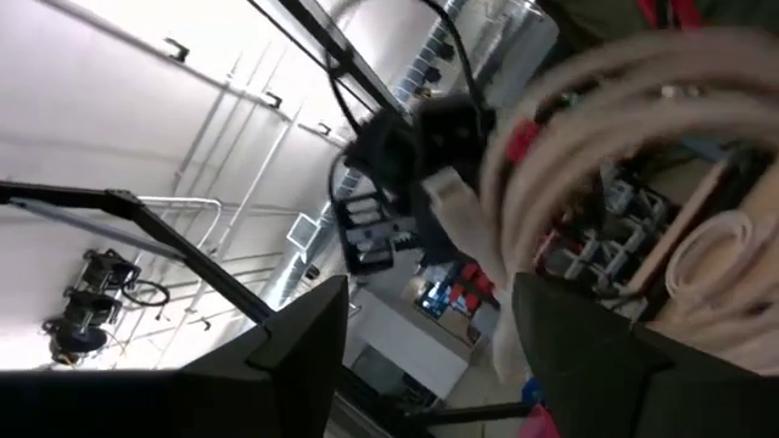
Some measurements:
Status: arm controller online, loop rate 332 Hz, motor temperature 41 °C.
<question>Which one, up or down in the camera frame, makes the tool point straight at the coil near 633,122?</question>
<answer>Up.</answer>
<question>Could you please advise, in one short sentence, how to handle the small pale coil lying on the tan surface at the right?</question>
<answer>Lift it gently with its loops kept together so that it doesn't tangle or snag.</answer>
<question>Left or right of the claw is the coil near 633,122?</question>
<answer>The answer is right.</answer>
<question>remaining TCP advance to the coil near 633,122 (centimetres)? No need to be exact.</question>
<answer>Estimated 5 centimetres.</answer>
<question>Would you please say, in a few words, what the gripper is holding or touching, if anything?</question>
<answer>Seemingly a pale, looped cable</answer>
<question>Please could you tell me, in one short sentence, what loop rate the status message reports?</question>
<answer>The reported loop rate is 332 Hz.</answer>
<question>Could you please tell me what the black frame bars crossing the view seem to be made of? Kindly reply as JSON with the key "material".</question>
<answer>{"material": "metal"}</answer>
